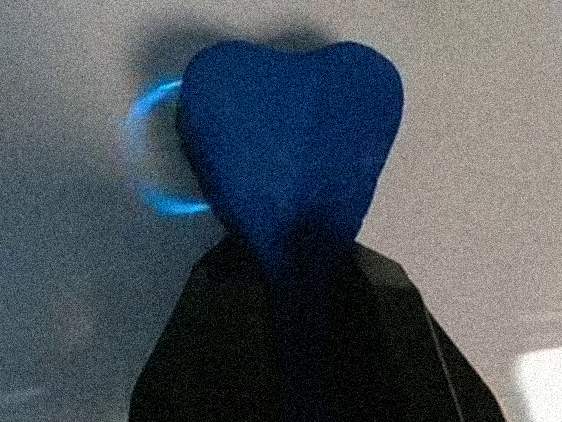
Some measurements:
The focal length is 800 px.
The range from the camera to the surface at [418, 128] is 17.3 cm.
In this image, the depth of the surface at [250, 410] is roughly 9.0 cm.
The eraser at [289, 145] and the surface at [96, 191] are 4.9 cm apart.
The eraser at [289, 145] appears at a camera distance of 13.0 cm.
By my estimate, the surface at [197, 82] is 12.9 cm from the camera.
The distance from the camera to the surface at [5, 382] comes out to 15.9 cm.
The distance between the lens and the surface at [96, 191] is 16.0 cm.
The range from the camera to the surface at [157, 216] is 16.3 cm.
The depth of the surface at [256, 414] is 9.0 cm.
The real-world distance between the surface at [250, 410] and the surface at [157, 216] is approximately 7.8 cm.
